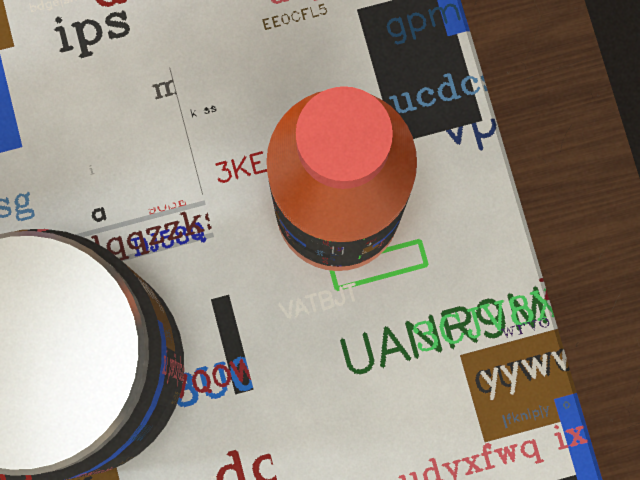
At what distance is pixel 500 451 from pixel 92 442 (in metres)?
0.180

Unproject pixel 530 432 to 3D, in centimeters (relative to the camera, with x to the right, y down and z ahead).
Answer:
(8.5, 7.8, 53.1)

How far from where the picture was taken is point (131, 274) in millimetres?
457

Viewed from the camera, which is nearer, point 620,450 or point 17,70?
point 17,70

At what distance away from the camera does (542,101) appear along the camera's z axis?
137.1 cm

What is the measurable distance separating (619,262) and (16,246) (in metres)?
0.995

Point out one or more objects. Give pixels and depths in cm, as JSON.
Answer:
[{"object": "bottle", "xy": [340, 177], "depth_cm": 40.4}]

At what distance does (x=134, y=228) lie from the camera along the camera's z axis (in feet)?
1.783

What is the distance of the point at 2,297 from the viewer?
436 millimetres

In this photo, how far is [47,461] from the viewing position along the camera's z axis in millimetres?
428

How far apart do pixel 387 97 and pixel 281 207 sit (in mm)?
120

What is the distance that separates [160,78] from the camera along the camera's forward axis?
1.813ft

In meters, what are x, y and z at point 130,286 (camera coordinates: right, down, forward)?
(-0.066, 0.016, 0.453)

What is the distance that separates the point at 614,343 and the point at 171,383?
36.08 inches

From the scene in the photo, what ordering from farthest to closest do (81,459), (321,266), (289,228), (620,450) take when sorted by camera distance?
(620,450) → (321,266) → (289,228) → (81,459)

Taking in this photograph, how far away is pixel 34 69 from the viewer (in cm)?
55.3

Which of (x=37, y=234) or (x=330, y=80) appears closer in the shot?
(x=37, y=234)

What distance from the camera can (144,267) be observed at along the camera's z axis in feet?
1.775
